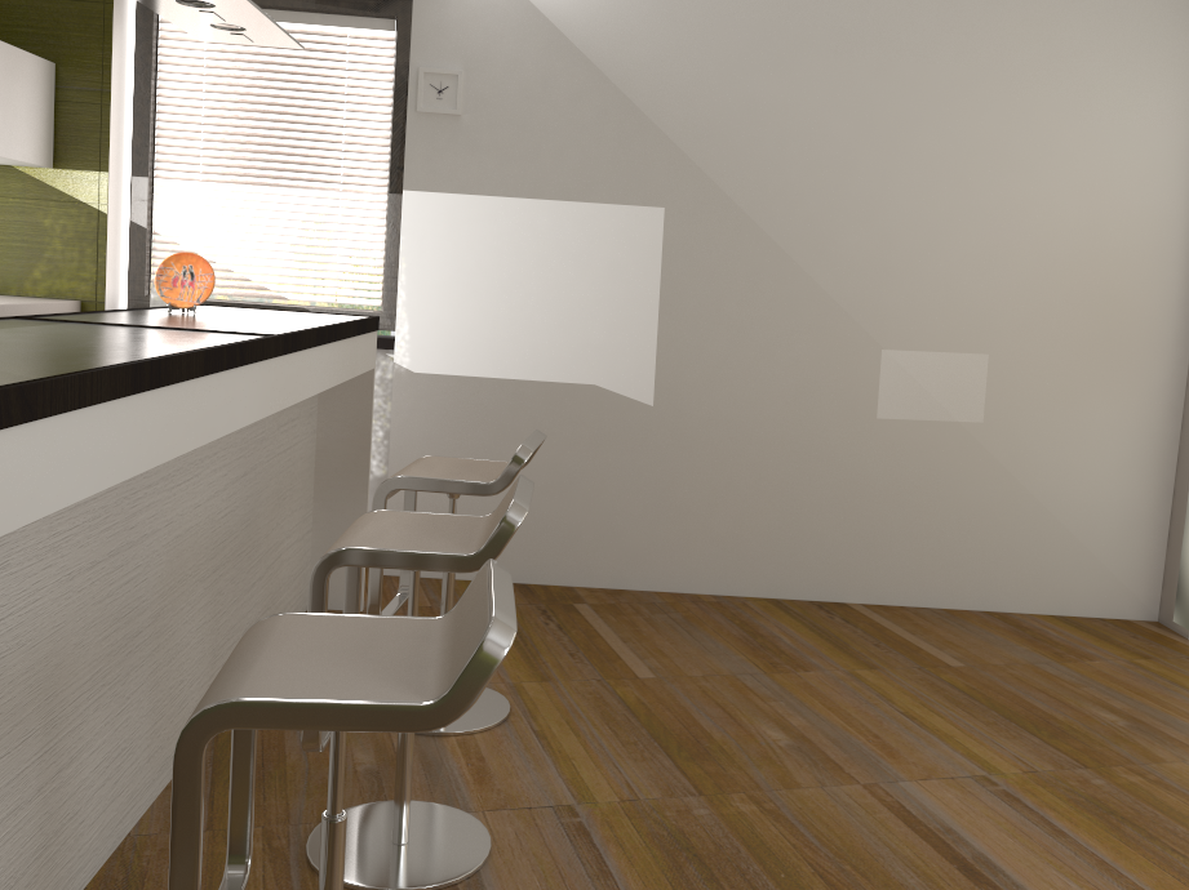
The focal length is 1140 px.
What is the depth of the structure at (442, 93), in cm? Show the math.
Endpoints: (416, 91), (462, 91)
True span ≈ 19.1 cm
Span in the image = 462 - 416 = 46 px
Depth = focal length × true span / span in the image = 1140 × 19.1 / 46 = 473.3 cm
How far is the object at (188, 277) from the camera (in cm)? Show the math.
Endpoints: (154, 280), (215, 280)
True span ≈ 19.1 cm
Span in the image = 215 - 154 = 61 px
Depth = focal length × true span / span in the image = 1140 × 19.1 / 61 = 357.0 cm
